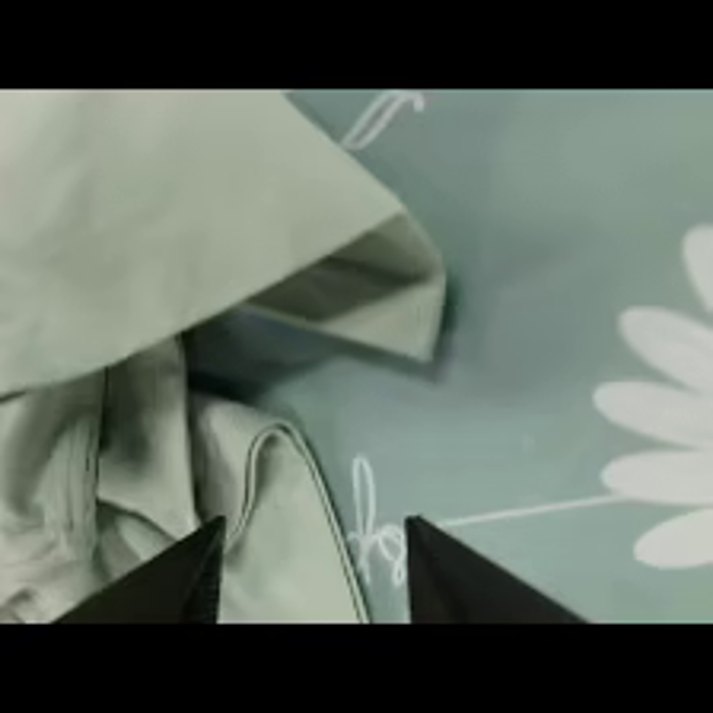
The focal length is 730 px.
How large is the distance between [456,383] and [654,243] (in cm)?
6.2

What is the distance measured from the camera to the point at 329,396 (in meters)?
0.234

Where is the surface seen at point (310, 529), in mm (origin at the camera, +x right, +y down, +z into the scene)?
(0, 47, 254)

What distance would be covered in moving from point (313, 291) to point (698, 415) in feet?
0.349

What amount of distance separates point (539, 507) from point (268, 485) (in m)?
0.095

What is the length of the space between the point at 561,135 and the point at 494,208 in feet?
0.076

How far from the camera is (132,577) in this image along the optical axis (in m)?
0.150

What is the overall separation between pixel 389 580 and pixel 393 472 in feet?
0.134

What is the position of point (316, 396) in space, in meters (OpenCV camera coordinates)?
(0.002, 0.000, 0.237)

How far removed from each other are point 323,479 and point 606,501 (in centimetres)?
9.2

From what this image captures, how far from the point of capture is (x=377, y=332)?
20.7 centimetres

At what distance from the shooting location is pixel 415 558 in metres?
0.181

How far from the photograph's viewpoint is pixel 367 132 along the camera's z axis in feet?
0.651

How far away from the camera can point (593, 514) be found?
19.5 centimetres

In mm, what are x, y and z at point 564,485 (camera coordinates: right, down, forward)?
(69, 24, 197)

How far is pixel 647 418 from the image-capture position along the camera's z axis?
179 millimetres

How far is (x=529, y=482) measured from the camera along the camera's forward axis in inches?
8.00

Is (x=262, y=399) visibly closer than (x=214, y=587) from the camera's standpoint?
No

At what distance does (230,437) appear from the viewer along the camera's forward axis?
0.805ft

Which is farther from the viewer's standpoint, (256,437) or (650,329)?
(256,437)
